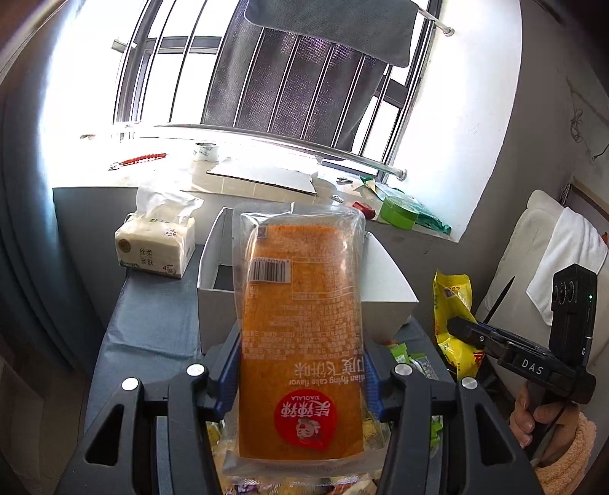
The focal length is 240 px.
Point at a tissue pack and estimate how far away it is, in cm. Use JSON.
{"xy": [156, 248], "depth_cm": 33.0}
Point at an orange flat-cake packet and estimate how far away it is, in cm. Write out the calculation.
Location: (305, 305)
Endpoints: (241, 333), (361, 332)
Apparent size = sqrt((361 - 241)^2 + (333 - 332)^2) = 120 px
True size ≈ 5.2 cm
Distance = focal length * true size / apparent size = 240 * 5.2 / 120 = 10.4 cm
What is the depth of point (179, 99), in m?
0.594
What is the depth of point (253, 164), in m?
0.662
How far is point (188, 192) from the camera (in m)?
0.402
